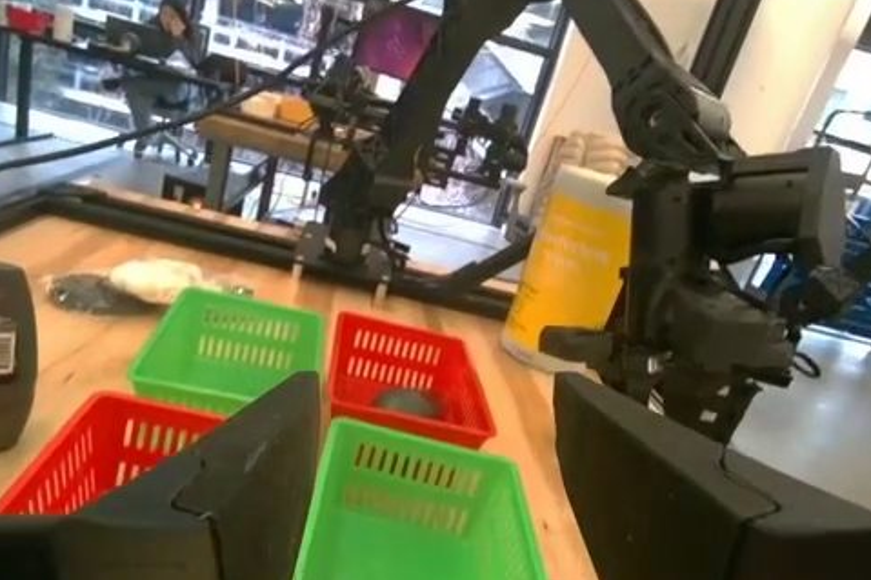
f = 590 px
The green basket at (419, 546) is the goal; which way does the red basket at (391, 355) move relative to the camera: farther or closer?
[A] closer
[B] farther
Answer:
[A]
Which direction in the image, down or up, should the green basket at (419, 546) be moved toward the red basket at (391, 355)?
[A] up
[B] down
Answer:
[A]
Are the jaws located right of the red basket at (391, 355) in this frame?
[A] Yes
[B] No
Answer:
[A]
